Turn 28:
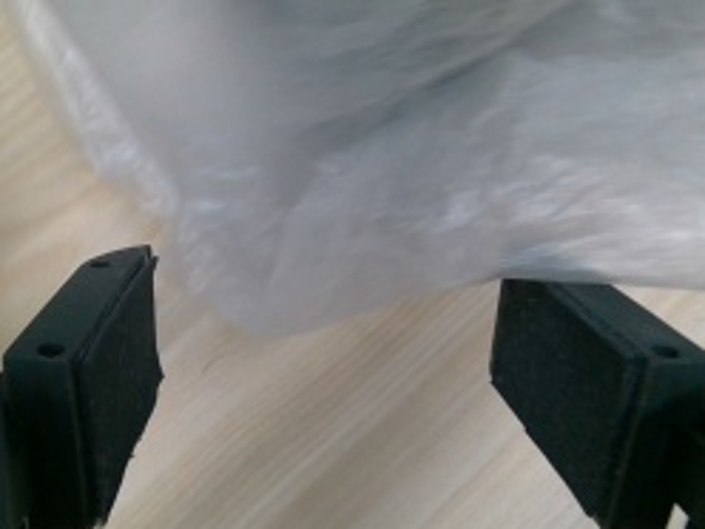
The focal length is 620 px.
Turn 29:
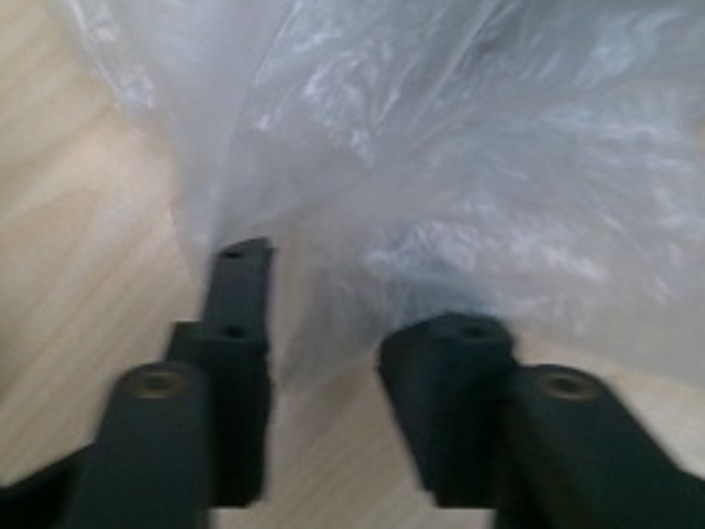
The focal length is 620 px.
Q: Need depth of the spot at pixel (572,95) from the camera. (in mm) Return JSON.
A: {"answer_mm": 119}
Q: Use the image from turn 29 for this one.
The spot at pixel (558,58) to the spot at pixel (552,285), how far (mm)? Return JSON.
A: {"answer_mm": 43}
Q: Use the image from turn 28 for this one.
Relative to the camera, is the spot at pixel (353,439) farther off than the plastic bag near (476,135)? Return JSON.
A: {"answer": true}
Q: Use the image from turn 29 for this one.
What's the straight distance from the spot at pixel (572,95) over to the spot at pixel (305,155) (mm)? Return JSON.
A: {"answer_mm": 50}
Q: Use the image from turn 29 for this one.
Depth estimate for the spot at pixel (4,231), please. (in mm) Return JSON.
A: {"answer_mm": 135}
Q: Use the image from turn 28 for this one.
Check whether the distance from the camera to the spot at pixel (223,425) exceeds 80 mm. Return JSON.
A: {"answer": true}
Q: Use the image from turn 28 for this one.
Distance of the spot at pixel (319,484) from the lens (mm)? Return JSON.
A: {"answer_mm": 170}
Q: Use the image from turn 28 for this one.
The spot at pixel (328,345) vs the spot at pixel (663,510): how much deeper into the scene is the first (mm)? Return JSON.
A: {"answer_mm": 103}
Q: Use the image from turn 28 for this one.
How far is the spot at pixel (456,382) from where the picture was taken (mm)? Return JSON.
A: {"answer_mm": 184}
